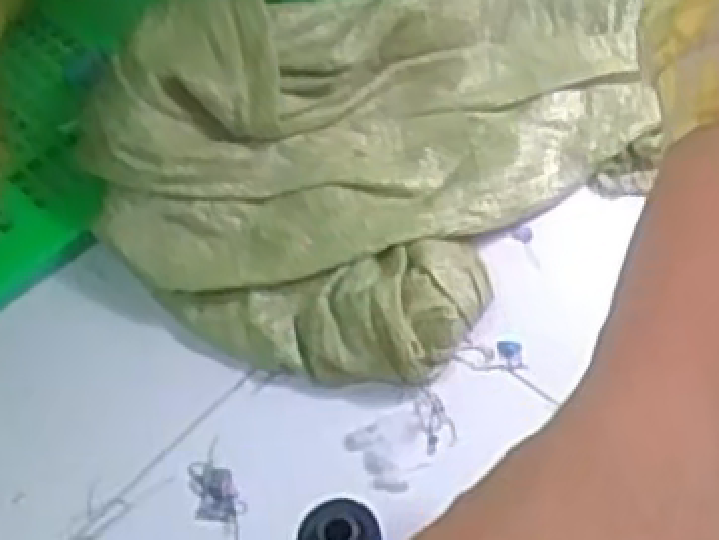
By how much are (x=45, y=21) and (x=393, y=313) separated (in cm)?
45.7

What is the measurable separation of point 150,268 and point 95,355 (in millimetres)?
77

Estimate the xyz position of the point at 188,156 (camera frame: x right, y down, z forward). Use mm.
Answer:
(-133, -89, 941)

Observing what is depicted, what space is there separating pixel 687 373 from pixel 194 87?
746 millimetres

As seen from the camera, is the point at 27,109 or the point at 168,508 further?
the point at 27,109

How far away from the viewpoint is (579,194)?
989 mm

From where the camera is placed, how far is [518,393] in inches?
34.89

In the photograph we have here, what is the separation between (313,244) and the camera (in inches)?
36.58

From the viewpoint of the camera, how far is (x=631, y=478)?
0.738 ft

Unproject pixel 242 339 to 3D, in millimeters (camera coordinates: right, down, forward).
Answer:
(-88, 53, 911)

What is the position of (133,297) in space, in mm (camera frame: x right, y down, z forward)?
(-174, 21, 940)

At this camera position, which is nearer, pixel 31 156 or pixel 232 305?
pixel 232 305

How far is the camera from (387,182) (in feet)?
3.19

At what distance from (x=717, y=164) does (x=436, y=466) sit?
0.61 meters

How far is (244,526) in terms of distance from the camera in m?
0.84

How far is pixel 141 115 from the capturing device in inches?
36.74

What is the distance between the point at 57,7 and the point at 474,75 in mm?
386

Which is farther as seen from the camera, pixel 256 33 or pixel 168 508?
pixel 256 33

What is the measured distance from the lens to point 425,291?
0.89 metres

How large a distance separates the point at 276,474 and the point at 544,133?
362 mm

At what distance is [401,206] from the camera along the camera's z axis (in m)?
0.95
